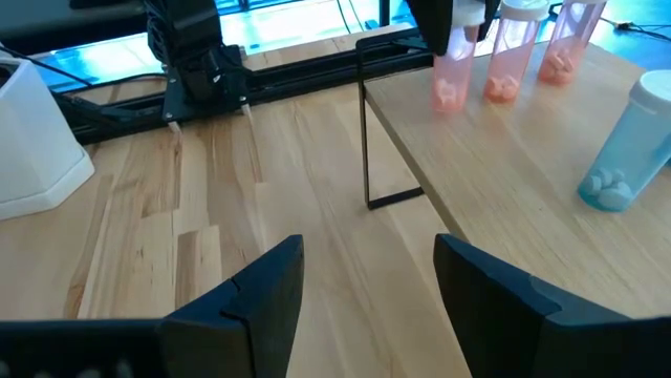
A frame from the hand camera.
Were the two exactly the same model, which would appear tinier in this gripper's view, the light blue bottle at 634,153 or the pink medicine bottle at 453,64?
The pink medicine bottle.
Would sliding the pink medicine bottle at 453,64 rightward in the image start closing the horizontal gap to the light blue bottle at 634,153?
Yes.
To line the pink medicine bottle at 453,64 up vertically with the light blue bottle at 634,153 in the picture, must the pink medicine bottle at 453,64 slide to the left?
No.
Picture a shutter sliding up over the image from the bottom. Which gets covered first: the pink medicine bottle at 453,64 or the light blue bottle at 634,153?
The light blue bottle.
